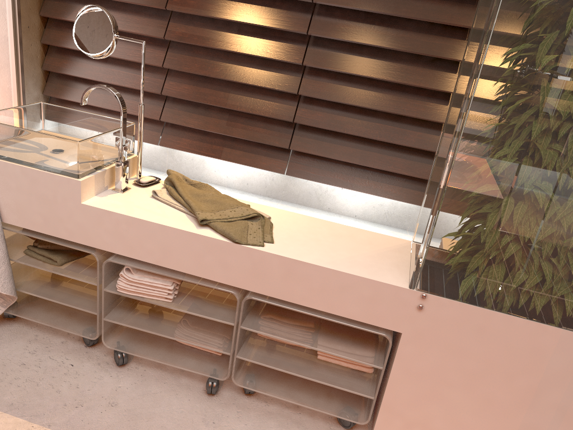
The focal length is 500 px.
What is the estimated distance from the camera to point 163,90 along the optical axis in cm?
353

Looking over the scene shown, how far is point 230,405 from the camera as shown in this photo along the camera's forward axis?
5.67ft

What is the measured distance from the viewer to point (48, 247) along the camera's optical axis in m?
1.83

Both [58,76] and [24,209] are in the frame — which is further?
[58,76]

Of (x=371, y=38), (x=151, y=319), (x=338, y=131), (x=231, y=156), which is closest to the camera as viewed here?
(x=151, y=319)

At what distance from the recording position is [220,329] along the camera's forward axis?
70.7 inches

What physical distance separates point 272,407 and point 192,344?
0.36 metres

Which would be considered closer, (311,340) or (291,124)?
(311,340)

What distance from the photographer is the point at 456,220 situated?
1323mm

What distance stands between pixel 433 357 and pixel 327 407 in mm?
429

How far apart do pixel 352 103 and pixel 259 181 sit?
3.13 feet

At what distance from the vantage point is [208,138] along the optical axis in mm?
3628

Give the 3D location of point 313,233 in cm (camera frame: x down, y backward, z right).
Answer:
(6, -168, 9)

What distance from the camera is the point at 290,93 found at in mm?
3387

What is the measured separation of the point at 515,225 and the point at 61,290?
5.15 feet

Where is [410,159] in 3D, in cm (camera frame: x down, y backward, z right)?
(-37, -329, 82)

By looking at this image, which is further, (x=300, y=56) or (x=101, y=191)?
(x=300, y=56)

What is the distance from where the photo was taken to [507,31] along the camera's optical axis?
1140 millimetres

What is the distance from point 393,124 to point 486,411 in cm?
211

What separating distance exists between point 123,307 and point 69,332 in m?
0.22

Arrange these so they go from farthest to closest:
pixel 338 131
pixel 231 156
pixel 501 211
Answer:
1. pixel 231 156
2. pixel 338 131
3. pixel 501 211

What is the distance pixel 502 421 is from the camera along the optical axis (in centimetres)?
150

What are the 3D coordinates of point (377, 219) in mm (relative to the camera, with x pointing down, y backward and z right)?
(31, -3630, 669)
